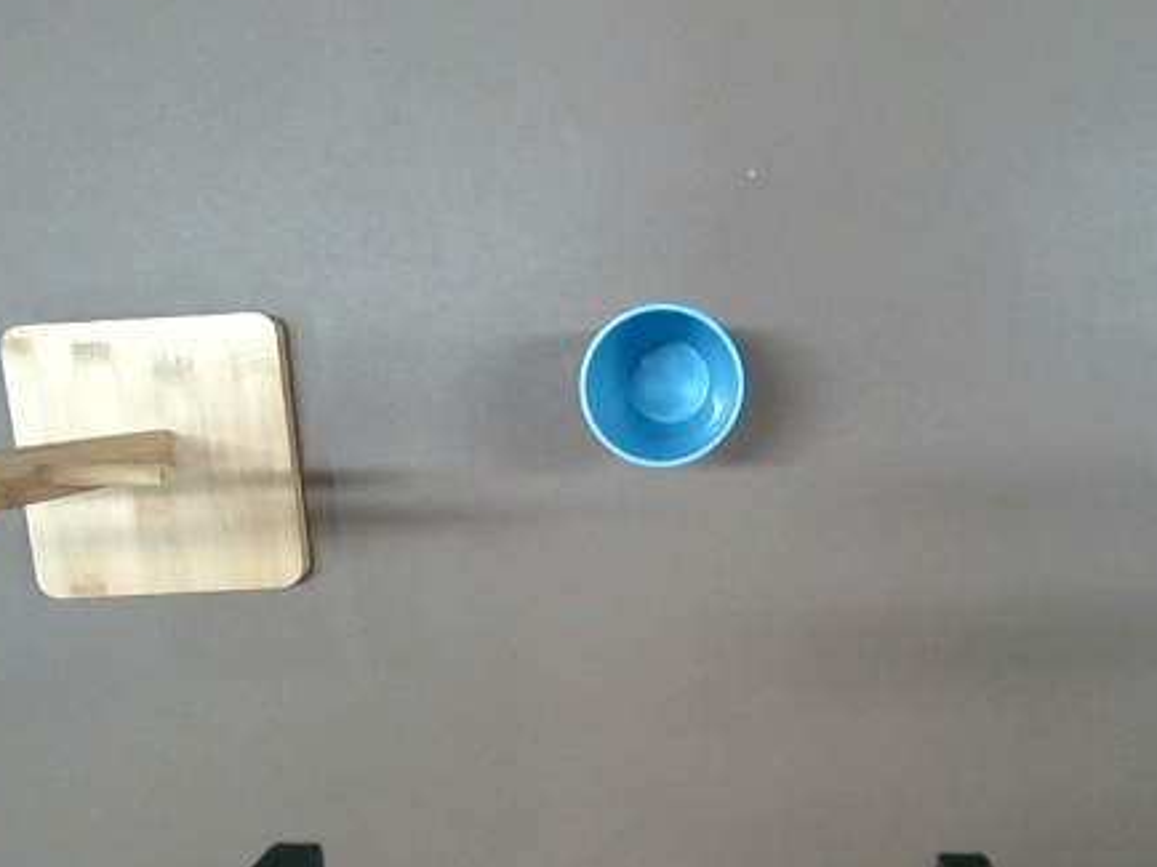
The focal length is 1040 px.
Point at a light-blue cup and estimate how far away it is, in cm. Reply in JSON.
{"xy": [662, 374], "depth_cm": 59.0}
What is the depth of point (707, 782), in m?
0.643
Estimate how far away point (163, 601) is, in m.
0.624
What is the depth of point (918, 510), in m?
0.617
